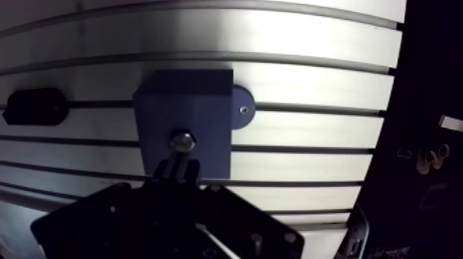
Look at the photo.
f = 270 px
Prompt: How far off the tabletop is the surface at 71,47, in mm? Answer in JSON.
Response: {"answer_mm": 0}

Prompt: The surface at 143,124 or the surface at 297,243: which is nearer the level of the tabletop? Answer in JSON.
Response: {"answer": "surface at 143,124"}

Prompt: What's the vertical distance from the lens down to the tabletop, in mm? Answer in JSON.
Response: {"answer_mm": 244}

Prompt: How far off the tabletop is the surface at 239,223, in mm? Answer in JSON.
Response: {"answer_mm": 169}

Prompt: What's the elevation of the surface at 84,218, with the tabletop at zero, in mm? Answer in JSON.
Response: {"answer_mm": 173}

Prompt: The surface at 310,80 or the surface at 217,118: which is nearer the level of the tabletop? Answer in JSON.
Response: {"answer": "surface at 310,80"}

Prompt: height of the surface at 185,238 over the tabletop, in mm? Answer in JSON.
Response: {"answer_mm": 181}

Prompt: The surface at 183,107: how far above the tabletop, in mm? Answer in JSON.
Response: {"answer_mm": 70}

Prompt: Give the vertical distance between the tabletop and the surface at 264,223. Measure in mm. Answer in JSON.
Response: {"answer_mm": 170}

